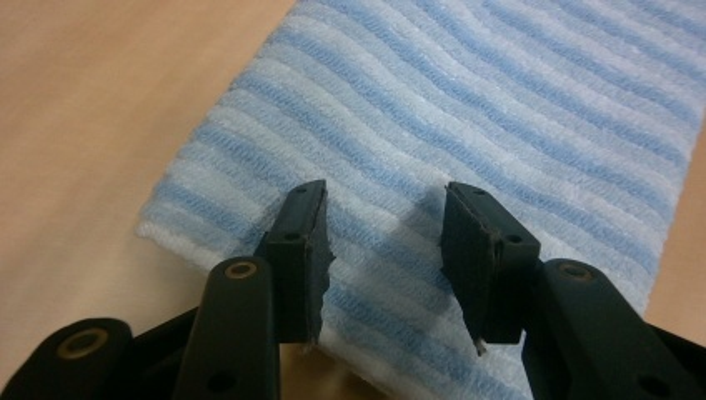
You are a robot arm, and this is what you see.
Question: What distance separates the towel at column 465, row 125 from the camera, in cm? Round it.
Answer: 14 centimetres.

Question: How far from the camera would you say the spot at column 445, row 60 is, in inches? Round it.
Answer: 6 inches.

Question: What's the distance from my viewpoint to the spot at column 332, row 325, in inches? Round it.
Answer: 4 inches.

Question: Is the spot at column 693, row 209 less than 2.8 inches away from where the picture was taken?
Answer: No.

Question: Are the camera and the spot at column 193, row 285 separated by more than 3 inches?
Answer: Yes.

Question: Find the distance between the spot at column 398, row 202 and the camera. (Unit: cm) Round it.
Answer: 12 centimetres.

